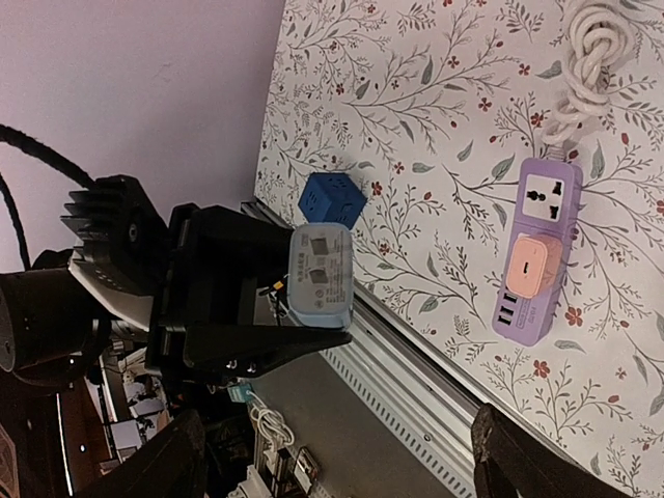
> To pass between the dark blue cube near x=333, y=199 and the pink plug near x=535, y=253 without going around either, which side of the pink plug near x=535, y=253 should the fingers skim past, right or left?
Left
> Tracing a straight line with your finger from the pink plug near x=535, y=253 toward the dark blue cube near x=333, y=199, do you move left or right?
Left
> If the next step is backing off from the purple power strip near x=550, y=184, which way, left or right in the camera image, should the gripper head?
Left
